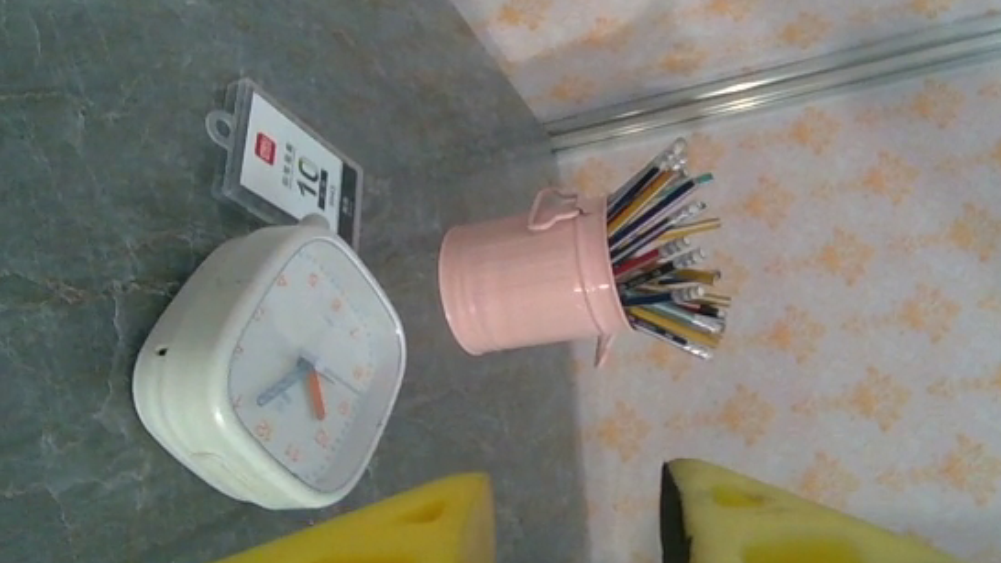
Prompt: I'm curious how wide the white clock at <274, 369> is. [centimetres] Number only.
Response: 9.5

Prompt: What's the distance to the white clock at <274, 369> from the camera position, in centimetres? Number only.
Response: 25.6

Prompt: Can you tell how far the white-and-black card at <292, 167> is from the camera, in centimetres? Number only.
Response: 32.5

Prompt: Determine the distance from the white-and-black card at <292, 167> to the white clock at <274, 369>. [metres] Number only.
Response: 0.106

